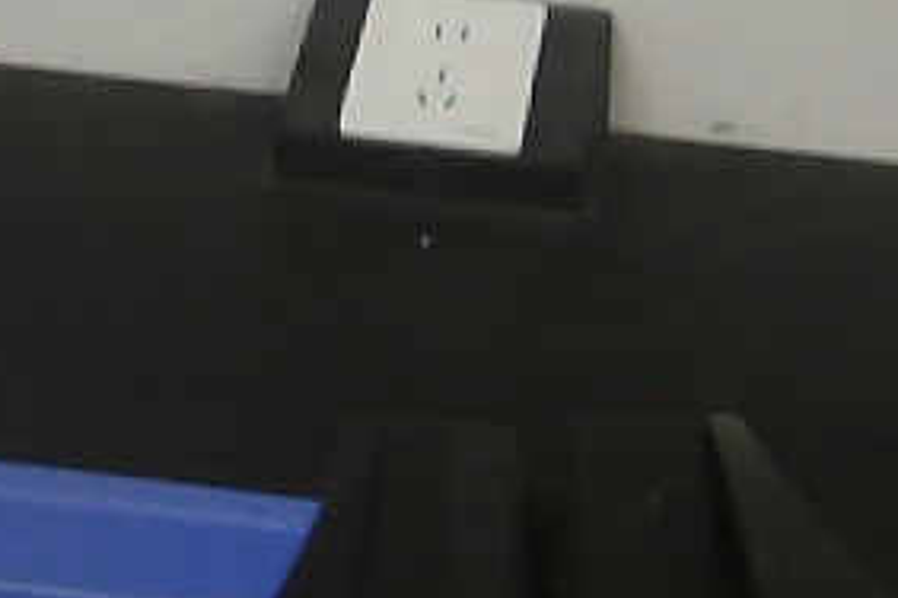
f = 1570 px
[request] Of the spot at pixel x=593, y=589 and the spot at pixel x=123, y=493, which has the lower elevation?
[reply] spot at pixel x=123, y=493
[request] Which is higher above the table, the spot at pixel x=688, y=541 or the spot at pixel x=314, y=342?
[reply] spot at pixel x=688, y=541
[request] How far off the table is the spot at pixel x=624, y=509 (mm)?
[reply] 295
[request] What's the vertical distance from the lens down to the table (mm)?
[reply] 364
